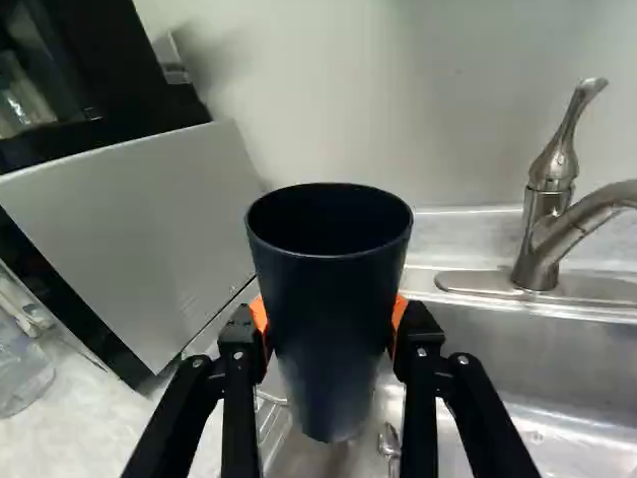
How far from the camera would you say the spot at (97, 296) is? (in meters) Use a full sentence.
The distance between the lens and the spot at (97, 296) is 0.295m.
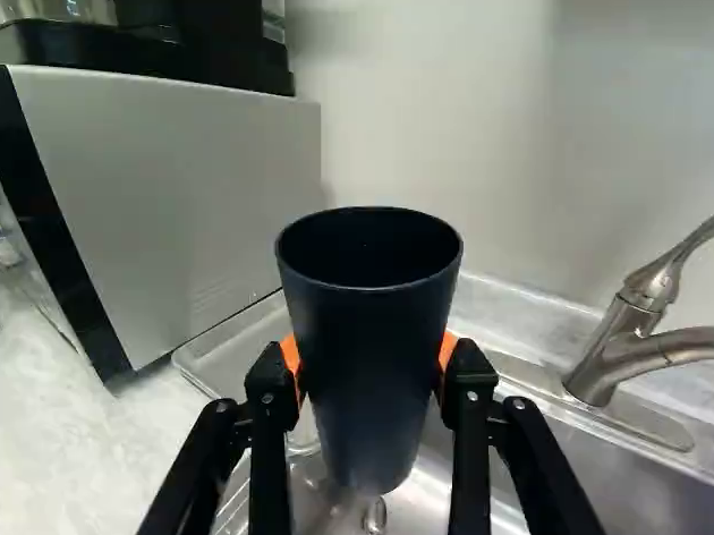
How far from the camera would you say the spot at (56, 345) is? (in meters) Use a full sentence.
The distance between the lens and the spot at (56, 345) is 0.380m.
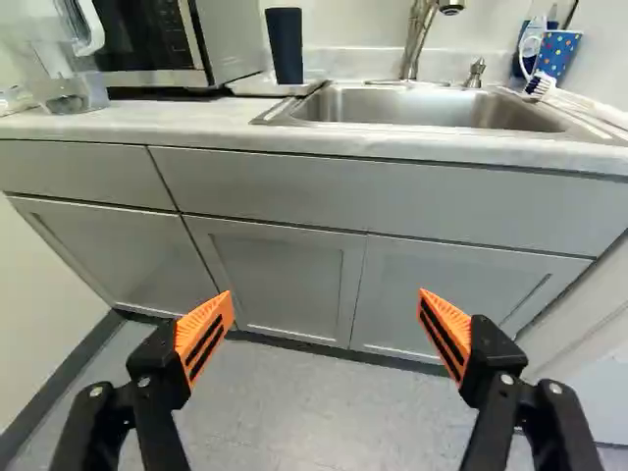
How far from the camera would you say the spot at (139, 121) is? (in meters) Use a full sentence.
The distance between the lens and the spot at (139, 121) is 0.467m.
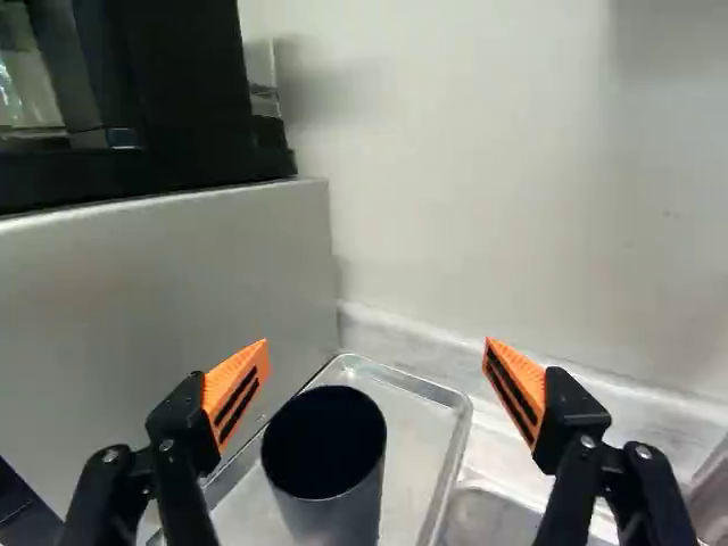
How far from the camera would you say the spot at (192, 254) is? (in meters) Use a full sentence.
The distance between the lens and the spot at (192, 254) is 0.231m.
